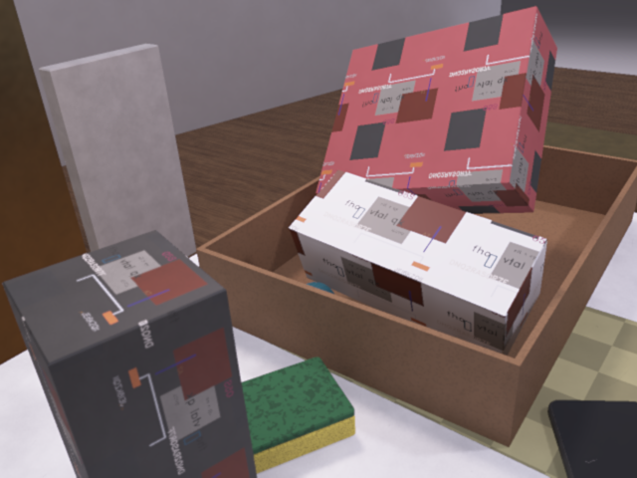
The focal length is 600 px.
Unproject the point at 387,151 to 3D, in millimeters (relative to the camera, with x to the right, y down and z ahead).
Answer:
(67, -84, 570)

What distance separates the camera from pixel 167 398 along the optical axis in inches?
10.26

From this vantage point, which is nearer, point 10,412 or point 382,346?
point 382,346

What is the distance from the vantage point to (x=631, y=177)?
2.037 ft

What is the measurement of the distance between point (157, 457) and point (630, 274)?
20.17 inches

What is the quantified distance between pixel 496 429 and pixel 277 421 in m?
0.15

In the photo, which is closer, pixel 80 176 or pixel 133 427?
pixel 133 427

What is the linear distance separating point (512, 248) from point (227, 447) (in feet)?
0.86

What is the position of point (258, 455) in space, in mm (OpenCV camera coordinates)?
(-41, 146, 404)

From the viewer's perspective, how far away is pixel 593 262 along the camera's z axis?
52.7 centimetres

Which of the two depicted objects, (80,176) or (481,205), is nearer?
(481,205)

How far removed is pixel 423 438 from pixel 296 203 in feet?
0.97

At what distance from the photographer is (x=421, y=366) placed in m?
0.43

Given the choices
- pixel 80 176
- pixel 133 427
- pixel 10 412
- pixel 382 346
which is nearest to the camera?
pixel 133 427

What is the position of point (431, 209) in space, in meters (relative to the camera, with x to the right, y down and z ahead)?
(0.093, -0.024, 0.488)

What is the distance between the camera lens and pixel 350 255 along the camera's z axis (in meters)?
0.48

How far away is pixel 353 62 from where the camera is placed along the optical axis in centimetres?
64.9

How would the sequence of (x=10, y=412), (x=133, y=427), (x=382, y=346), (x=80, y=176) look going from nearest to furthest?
(x=133, y=427) < (x=382, y=346) < (x=10, y=412) < (x=80, y=176)

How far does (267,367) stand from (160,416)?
250 millimetres

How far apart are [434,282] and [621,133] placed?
2.56 metres

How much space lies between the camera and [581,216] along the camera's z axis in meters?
0.70

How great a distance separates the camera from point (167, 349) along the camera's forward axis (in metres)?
0.25

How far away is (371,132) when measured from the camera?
593 millimetres
